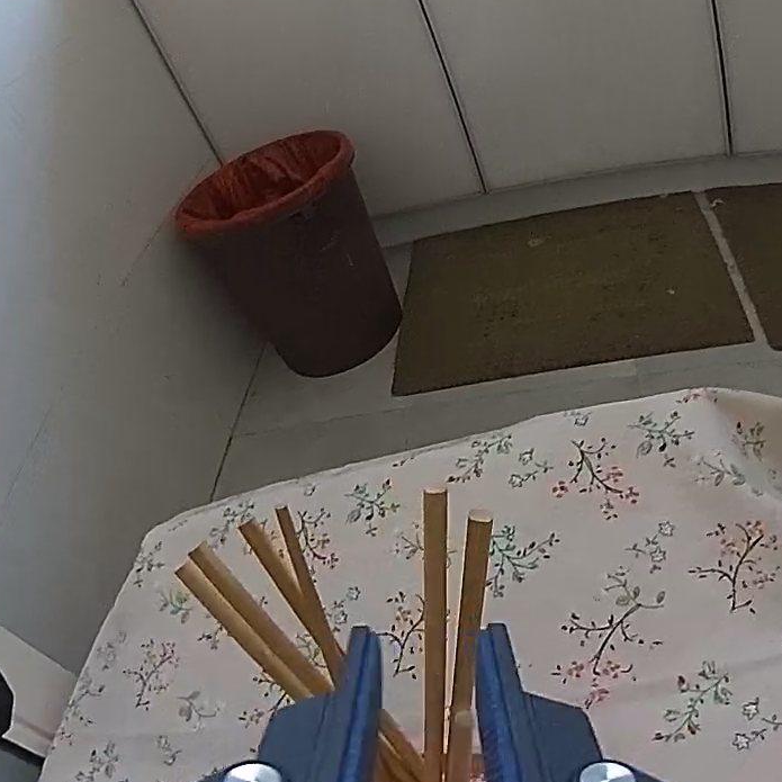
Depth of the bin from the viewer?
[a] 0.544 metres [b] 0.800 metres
b

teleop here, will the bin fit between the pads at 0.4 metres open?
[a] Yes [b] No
a

